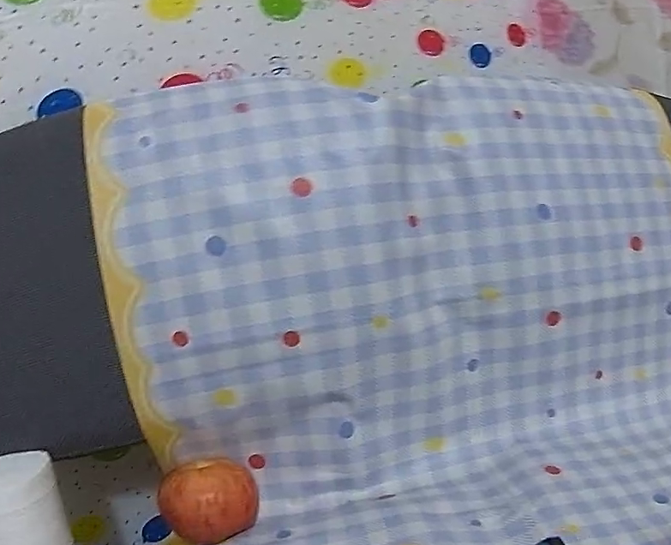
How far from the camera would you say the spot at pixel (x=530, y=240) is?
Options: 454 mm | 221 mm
454 mm
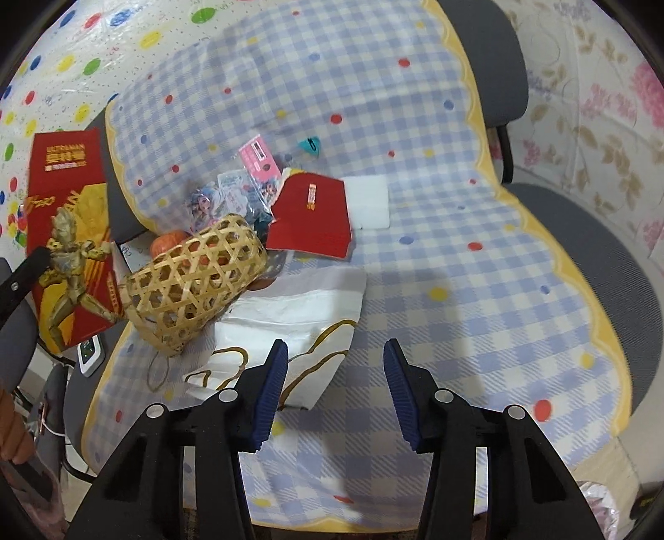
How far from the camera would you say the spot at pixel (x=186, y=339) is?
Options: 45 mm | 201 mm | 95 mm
201 mm
